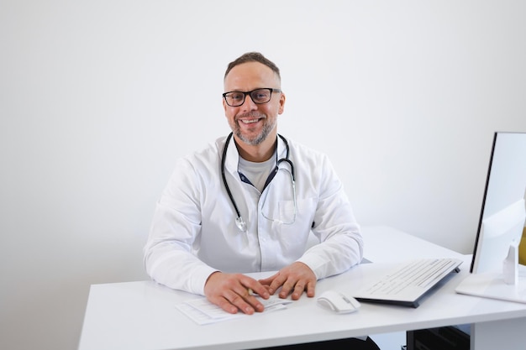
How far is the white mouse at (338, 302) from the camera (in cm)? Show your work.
Edges: (320, 295), (357, 310)
True size ≈ 10.0 cm
Apparent size = √((357 − 320)² + (310 − 295)²) = 40 px
Focal length ≈ 490 px
Depth = focal length × true size / apparent size = 490 × 10.0 / 40 = 122.5 cm
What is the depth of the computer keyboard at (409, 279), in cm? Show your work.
Edges: (370, 287), (457, 268)
True size ≈ 26.0 cm
Apparent size = √((457 − 370)² + (287 − 268)²) = 89 px
Depth = focal length × true size / apparent size = 490 × 26.0 / 89 = 143.1 cm
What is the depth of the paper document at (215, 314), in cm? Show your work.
Edges: (176, 306), (290, 304)
True size ≈ 28.7 cm
Apparent size = √((290 − 176)² + (306 − 304)²) = 114 px
Depth = focal length × true size / apparent size = 490 × 28.7 / 114 = 123.4 cm
